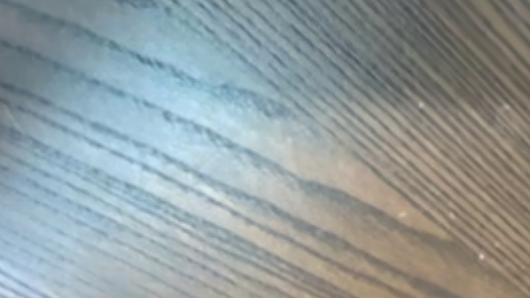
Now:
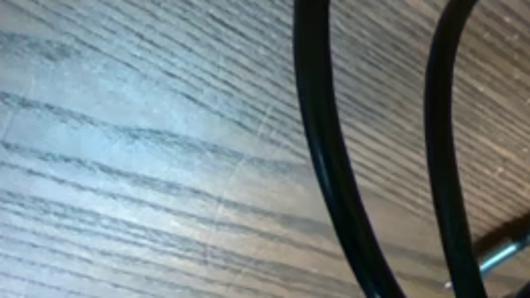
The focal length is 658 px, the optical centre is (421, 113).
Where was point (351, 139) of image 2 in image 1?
[498, 228]
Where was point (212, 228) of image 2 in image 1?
[349, 276]
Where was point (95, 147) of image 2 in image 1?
[276, 192]
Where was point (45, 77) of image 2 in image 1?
[256, 128]
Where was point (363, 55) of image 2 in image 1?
out of view
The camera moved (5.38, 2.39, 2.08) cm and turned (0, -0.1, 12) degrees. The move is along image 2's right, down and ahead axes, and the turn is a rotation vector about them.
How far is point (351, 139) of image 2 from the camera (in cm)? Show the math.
Same point in image 1: (498, 228)
Lens distortion: small
Without the rotation = (498, 228) rotated by (0, 0.1, -12) degrees = (521, 209)
Shift in x = 521 - 351 = 170 px
Pixels from centre = 521 - 421 = 100 px
Depth = (focal length * move right - pixels from centre * move ahead) / shift = (658 * 5.38 - 100 * 2.08) / 170 = (3540.04 - 208) / 170 = 3332.04 / 170 = 19.6 cm
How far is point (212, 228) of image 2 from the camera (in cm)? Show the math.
Same point in image 1: (349, 276)
Lens distortion: small
Without the rotation = (349, 276) rotated by (0, 0.1, -12) degrees = (386, 287)
Shift in x = 386 - 212 = 174 px
Pixels from centre = 386 - 421 = -35 px
Depth = (focal length * move right - pixels from centre * move ahead) / shift = (658 * 5.38 - (-35) * 2.08) / 174 = (3540.04 - (-72.8)) / 174 = 3612.84 / 174 = 20.8 cm
